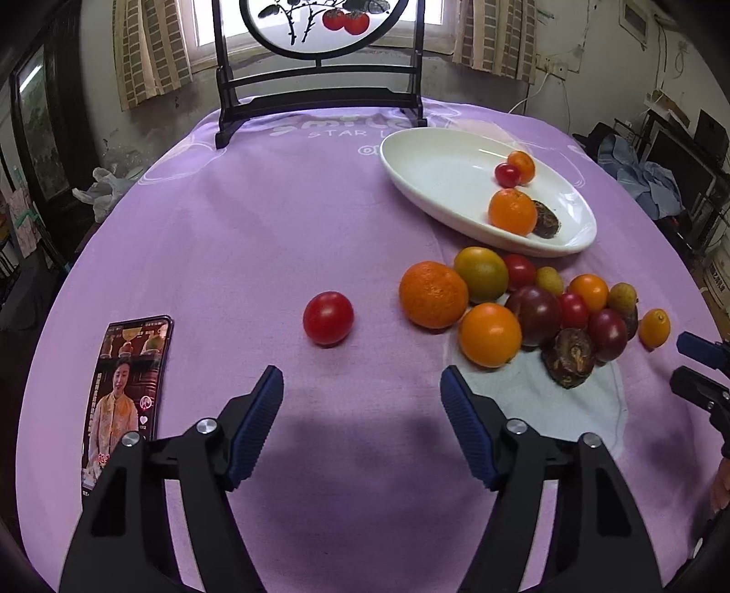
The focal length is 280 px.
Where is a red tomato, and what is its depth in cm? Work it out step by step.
Location: (328, 319)
Edge pixels: (320, 294), (336, 343)
Apparent size = √((336 - 320)² + (343 - 294)²) = 52 px
True size ≈ 2.9 cm
Depth = focal length × true size / apparent size = 280 × 2.9 / 52 = 15.6 cm
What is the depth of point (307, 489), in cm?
11.6
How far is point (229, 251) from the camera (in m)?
0.214
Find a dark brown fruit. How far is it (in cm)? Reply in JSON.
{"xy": [569, 361], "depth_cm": 13.8}
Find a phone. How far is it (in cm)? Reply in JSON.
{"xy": [130, 346], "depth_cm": 15.0}
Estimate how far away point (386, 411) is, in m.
0.143
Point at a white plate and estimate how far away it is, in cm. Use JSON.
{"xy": [442, 169], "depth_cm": 29.6}
